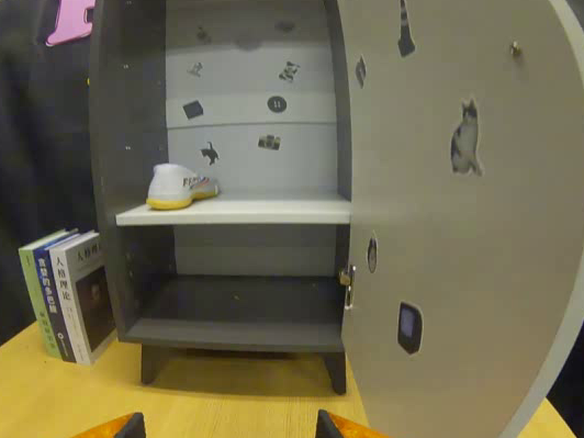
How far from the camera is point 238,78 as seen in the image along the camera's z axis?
0.683 metres

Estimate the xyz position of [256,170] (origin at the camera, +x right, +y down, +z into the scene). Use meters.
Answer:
(-0.068, -0.111, 0.711)

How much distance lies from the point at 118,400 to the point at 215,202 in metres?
0.380

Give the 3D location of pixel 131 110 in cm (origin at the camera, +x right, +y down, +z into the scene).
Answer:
(-24.5, -21.0, 51.4)

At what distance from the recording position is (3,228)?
30.07 inches

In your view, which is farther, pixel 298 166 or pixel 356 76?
pixel 298 166

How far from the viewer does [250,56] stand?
678 mm

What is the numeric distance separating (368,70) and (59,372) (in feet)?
2.221

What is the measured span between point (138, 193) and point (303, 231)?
0.328 meters

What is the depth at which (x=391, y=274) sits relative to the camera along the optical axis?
0.304m

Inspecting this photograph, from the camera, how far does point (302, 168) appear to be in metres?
0.710

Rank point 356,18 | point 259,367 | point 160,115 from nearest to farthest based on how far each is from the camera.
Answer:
1. point 356,18
2. point 259,367
3. point 160,115

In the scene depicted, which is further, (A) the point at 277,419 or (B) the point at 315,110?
(B) the point at 315,110

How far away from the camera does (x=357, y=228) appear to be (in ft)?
1.390

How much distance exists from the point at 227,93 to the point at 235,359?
579 millimetres

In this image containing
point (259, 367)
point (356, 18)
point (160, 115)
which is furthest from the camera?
point (160, 115)

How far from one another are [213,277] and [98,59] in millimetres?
506

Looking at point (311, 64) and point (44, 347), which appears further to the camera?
point (311, 64)

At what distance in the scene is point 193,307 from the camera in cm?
54.4

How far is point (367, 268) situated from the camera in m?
0.375

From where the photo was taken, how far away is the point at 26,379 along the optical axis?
0.429 m

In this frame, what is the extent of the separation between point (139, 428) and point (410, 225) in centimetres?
23.5

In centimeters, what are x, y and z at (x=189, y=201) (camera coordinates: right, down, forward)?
(-14.5, -3.2, 50.1)
